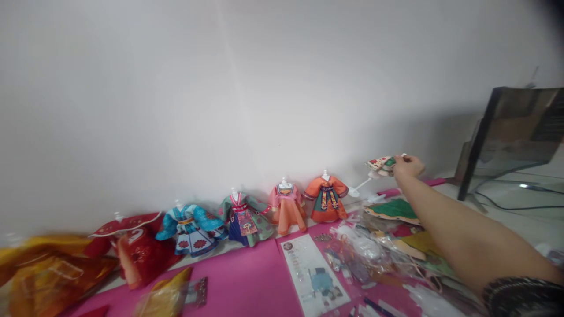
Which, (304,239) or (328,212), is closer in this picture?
(304,239)

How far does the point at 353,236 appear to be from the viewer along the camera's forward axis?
0.423 metres

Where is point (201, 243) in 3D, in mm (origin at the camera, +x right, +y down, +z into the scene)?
(-255, 327, 409)

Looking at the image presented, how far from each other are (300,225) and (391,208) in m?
0.343

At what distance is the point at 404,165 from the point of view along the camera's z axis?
380 mm

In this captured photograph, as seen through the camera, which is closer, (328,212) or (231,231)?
(231,231)

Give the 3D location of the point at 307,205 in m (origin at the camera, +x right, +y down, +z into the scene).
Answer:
(0.082, 0.243, 0.558)

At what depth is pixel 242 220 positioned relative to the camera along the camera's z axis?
1.386 feet

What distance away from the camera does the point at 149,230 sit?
37.9cm

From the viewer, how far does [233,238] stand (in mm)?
460

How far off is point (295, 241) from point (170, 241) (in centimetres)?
38.9

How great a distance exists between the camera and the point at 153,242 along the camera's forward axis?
1.264 feet

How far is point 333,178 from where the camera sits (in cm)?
50.0

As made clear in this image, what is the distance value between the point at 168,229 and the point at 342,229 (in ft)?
1.701

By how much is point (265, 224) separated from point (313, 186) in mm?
231

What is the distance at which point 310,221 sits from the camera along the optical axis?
0.549 metres

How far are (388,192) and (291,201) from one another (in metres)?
0.513

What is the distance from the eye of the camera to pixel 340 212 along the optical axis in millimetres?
514

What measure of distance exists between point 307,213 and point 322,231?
0.100m

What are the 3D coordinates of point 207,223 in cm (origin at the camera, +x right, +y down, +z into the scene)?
(-22.8, 23.9, 39.1)
